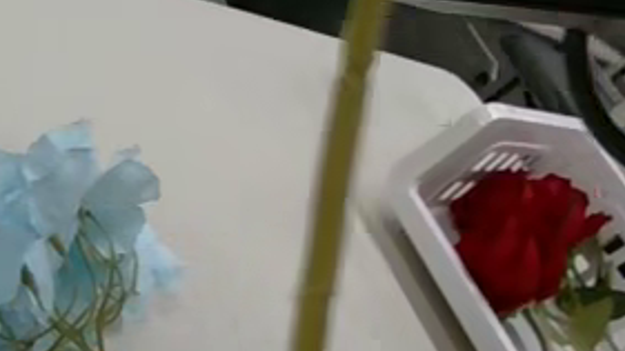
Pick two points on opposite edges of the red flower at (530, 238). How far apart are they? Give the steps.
Real size: about 10.3 cm
Endpoints: (481, 181), (564, 277)
Size in the image = sqrt((564 - 481)^2 + (277 - 181)^2) = 127 px
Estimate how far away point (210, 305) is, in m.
0.487
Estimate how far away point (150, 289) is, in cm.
46.3
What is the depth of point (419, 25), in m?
3.310
